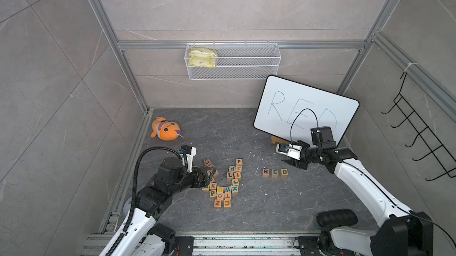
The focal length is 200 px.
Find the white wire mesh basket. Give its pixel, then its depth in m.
(200, 65), 0.881 m
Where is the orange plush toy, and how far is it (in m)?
(164, 129), 1.014 m
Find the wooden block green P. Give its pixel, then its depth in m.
(213, 193), 0.862 m
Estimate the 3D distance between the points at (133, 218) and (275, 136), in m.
0.746
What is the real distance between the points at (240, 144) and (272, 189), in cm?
28.7
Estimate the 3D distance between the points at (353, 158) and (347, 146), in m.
0.629
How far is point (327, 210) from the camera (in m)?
0.846
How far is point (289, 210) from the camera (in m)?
0.845
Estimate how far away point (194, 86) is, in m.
1.151
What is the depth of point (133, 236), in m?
0.464
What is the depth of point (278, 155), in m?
1.018
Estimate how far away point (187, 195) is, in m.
0.887
